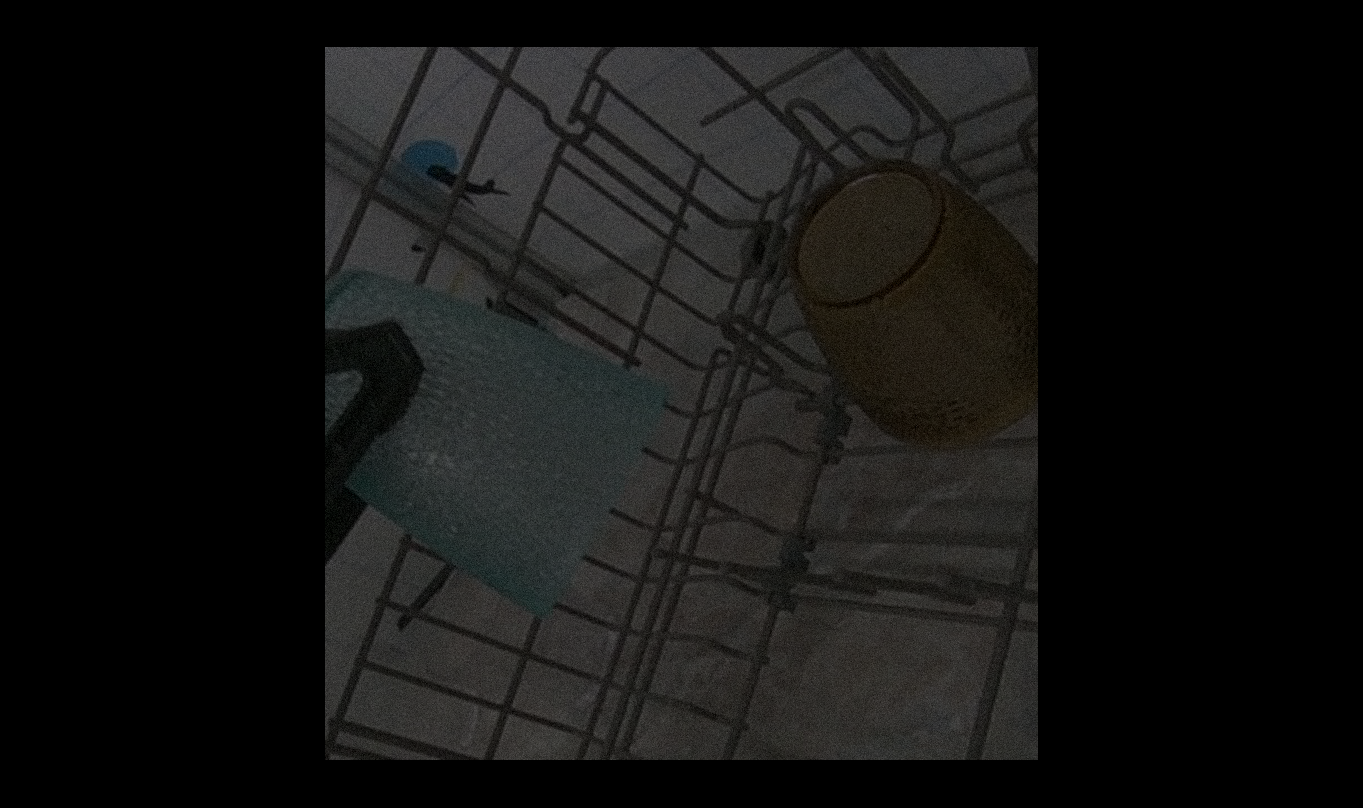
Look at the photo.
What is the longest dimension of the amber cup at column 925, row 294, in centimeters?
About 9.8 cm.
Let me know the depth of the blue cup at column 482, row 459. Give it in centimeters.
About 22.9 cm.
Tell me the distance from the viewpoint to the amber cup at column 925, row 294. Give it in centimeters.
About 24.6 cm.
